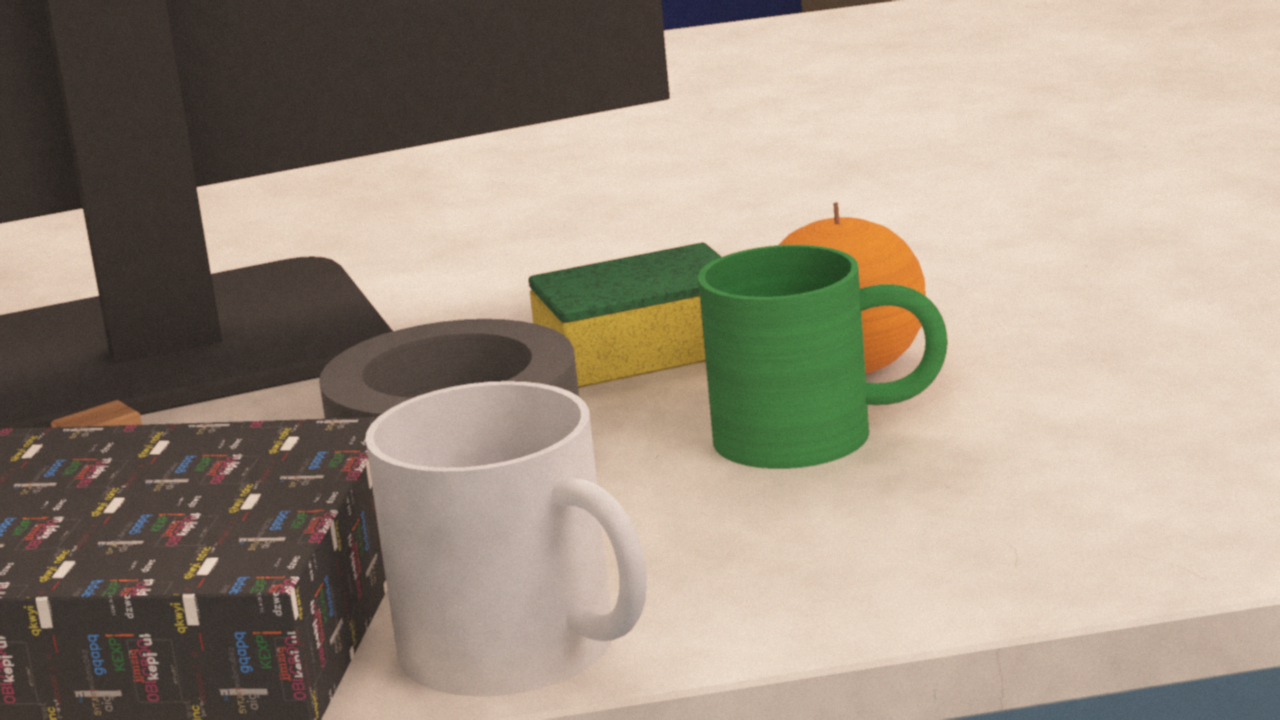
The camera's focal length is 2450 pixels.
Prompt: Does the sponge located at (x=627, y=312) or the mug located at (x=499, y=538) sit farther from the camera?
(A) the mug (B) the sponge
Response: (B) the sponge

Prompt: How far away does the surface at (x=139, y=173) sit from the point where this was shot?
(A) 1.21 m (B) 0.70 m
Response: (A) 1.21 m

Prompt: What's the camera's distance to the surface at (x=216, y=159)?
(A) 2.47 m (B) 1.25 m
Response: (B) 1.25 m

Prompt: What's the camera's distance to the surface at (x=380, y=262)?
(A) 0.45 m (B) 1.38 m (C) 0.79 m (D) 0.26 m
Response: (B) 1.38 m

